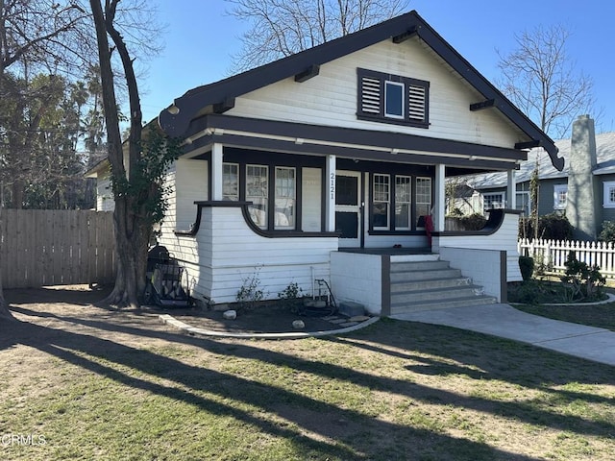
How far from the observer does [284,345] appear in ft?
22.5

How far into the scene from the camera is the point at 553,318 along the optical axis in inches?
360

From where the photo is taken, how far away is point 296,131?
33.8 feet

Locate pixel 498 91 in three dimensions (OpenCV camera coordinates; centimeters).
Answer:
(483, -352, 1242)

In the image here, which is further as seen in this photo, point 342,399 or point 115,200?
point 115,200

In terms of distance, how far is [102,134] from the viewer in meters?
28.8

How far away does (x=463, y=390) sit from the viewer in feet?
16.8

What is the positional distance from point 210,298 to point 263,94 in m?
4.23

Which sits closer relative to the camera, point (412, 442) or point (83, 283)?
point (412, 442)

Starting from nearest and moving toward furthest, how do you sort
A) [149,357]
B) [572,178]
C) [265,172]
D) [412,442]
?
1. [412,442]
2. [149,357]
3. [265,172]
4. [572,178]

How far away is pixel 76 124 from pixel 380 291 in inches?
753

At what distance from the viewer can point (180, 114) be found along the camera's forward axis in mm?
8562

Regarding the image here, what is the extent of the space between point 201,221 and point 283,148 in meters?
2.29

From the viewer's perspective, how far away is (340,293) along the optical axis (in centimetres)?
1030

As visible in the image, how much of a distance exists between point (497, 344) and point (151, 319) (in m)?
5.72

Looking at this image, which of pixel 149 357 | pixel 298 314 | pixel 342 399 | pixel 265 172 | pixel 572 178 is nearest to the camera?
pixel 342 399

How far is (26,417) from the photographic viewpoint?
13.9 feet

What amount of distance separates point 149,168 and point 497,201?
22.6 metres

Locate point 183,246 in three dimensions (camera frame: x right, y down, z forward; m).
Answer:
(-2.76, 0.35, 10.88)

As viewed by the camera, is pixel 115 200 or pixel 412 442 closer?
pixel 412 442

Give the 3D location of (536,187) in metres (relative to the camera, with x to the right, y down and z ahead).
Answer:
(9.65, -1.80, 20.66)

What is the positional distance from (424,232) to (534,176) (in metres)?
9.05

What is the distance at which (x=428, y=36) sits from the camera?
11.6 m
